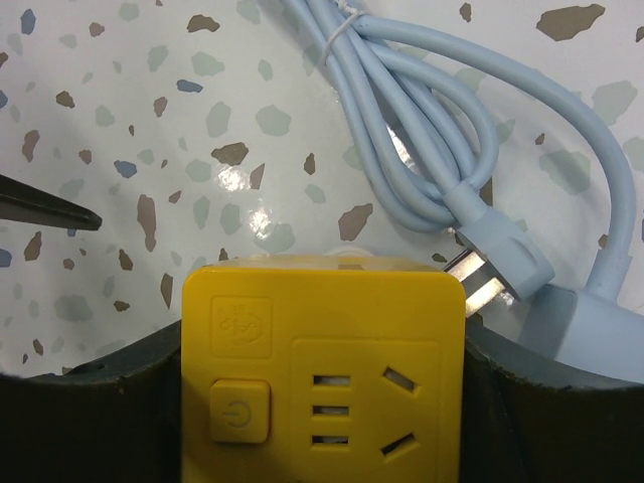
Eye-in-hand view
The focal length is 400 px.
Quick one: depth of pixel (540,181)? 16.6 cm.
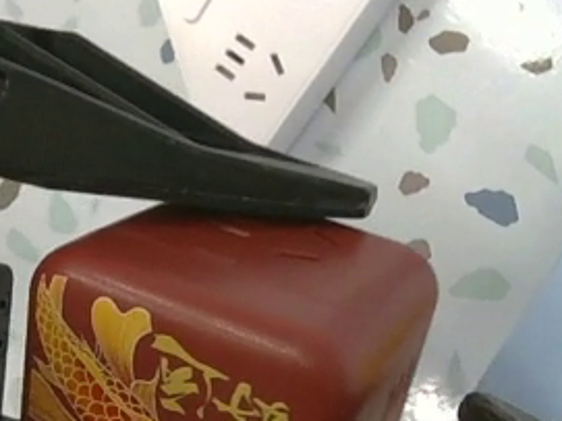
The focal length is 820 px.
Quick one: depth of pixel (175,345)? 11.8 cm.
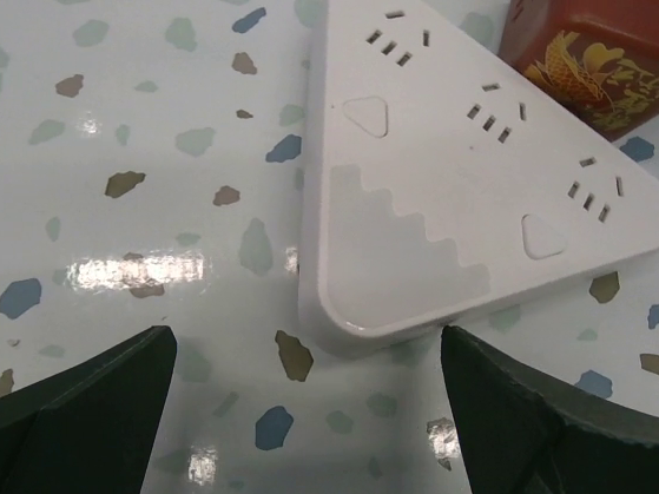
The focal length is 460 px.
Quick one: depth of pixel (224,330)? 16.3 cm.
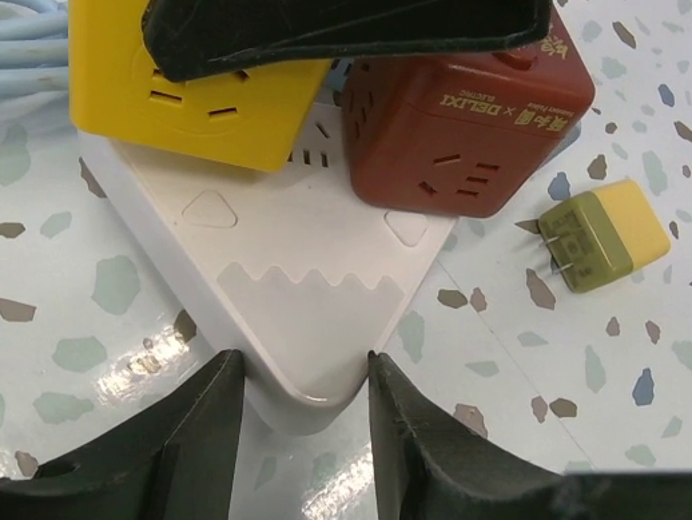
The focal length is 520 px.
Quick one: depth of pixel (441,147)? 15.3 cm.
